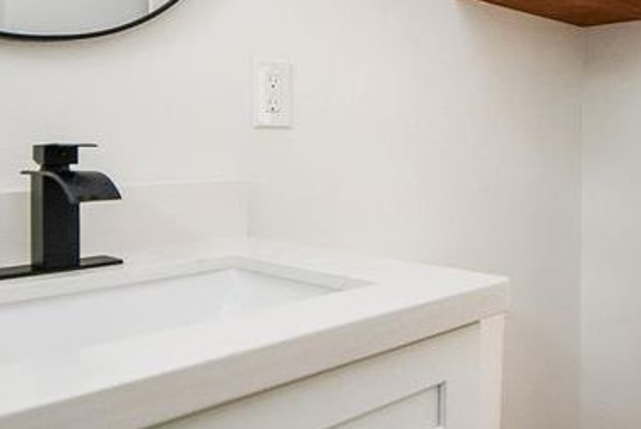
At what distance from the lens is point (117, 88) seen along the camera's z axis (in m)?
1.15

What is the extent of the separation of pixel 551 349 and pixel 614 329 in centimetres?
19

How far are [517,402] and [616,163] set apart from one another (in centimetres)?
67

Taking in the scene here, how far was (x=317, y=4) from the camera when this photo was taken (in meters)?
1.36

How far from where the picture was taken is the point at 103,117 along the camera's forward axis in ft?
3.73

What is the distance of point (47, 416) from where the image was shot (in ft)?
1.65

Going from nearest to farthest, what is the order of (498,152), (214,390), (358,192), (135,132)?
1. (214,390)
2. (135,132)
3. (358,192)
4. (498,152)

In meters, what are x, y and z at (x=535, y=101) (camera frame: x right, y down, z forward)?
(0.54, -0.28, 1.82)

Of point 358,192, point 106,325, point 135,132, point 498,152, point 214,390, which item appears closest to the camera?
point 214,390

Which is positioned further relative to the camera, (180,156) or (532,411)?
(532,411)

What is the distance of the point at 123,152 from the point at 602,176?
1305mm

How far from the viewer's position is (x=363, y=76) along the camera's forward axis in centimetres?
144

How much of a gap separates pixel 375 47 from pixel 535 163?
0.61 m

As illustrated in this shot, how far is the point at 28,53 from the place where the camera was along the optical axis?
1068 mm

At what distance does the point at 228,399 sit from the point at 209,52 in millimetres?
759

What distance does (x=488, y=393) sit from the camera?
112 cm

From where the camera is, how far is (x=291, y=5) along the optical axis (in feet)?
4.35

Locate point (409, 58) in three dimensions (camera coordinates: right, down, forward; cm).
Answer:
(18, -32, 152)

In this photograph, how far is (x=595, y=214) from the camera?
1973 mm

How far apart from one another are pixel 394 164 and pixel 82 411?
106 centimetres

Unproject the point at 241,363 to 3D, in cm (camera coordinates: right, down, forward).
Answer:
(-5, 11, 59)

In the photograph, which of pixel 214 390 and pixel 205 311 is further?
pixel 205 311

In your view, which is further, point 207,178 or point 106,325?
point 207,178
